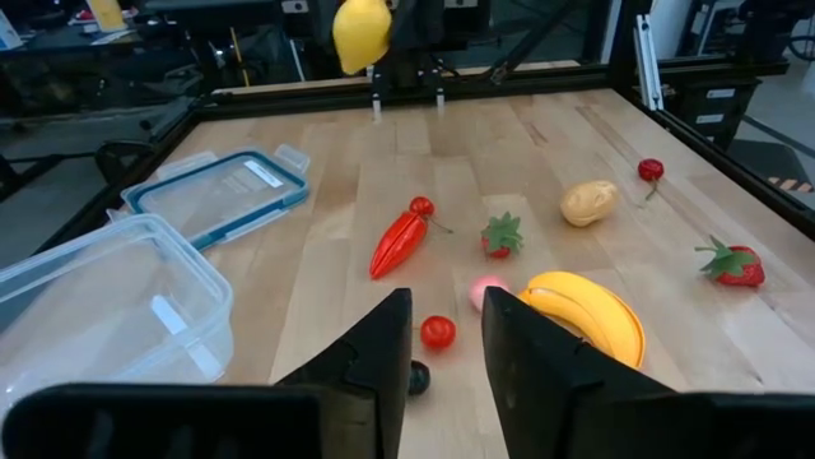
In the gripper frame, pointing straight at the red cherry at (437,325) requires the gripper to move down.
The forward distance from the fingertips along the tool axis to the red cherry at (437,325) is 0.16m.
